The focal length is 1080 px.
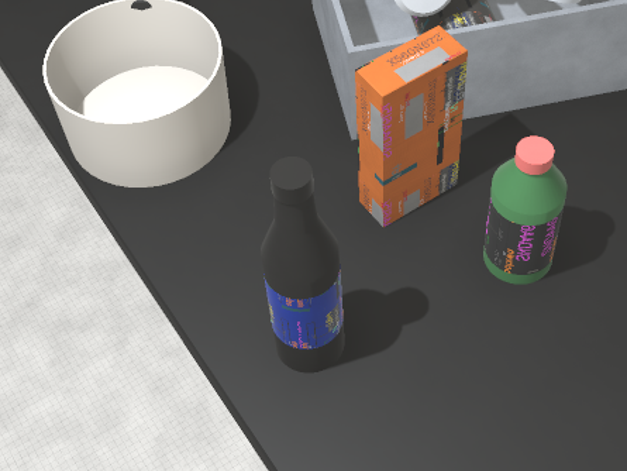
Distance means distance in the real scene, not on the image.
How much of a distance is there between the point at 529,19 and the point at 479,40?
0.160 ft

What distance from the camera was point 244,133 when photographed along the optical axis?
1.084m

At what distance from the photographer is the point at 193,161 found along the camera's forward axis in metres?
1.045

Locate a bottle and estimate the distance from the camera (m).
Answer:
(524, 213), 0.878 m

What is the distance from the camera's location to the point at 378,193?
3.194ft

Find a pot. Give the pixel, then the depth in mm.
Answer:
(140, 78), 1132 mm

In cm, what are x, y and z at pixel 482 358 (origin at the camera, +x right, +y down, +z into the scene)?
(14.4, 10.5, 91.8)

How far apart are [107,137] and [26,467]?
2.460 ft

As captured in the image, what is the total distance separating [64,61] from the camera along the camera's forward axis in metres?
1.064

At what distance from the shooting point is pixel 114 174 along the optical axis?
3.404 ft

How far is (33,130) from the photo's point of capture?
1.955m

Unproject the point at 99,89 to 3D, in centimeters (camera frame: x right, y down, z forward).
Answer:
(-22.3, -15.2, 112.5)

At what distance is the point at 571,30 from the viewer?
3.304 feet

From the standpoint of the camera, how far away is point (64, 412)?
63.62 inches
